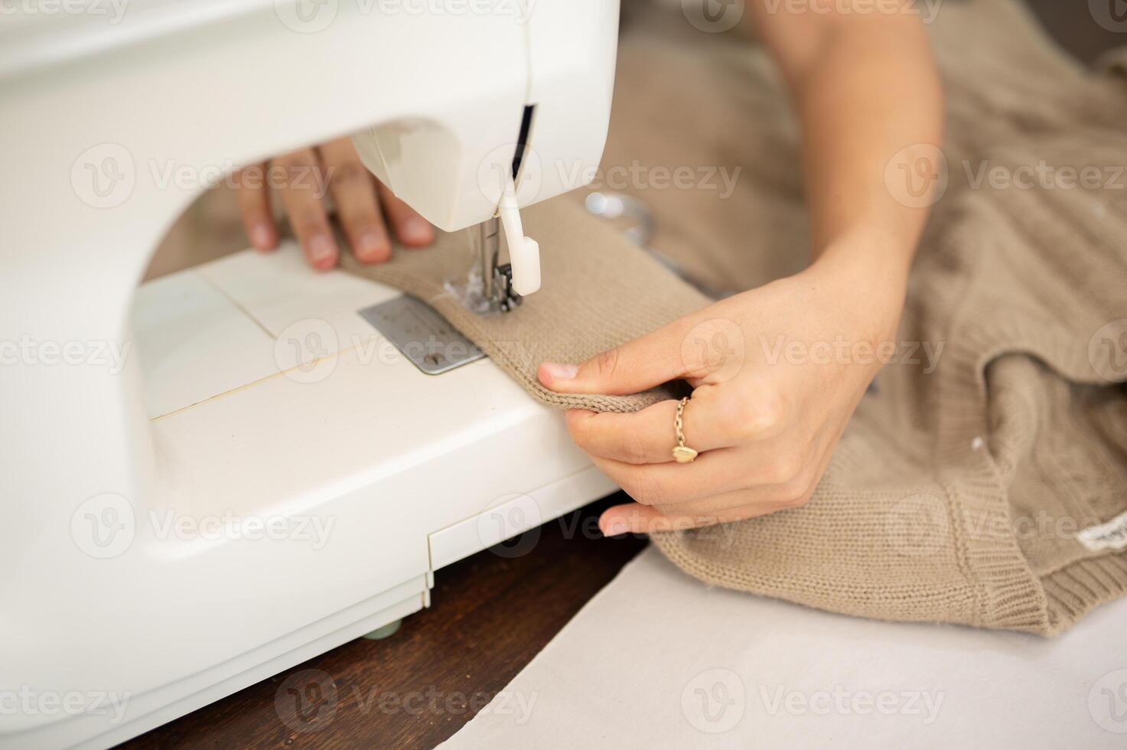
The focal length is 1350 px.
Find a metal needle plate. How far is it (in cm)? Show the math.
Pixel: (421, 335)
Endpoints: (364, 308), (474, 361)
Span in the image = √((474 − 364)² + (361 − 308)²) = 122 px
Physical span ≈ 4.8 cm
Depth = focal length × physical span ÷ span in the image = 1350 × 4.8 ÷ 122 = 53.1 cm
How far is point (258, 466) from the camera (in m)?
0.48
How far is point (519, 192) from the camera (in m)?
0.48
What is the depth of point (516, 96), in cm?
45.0
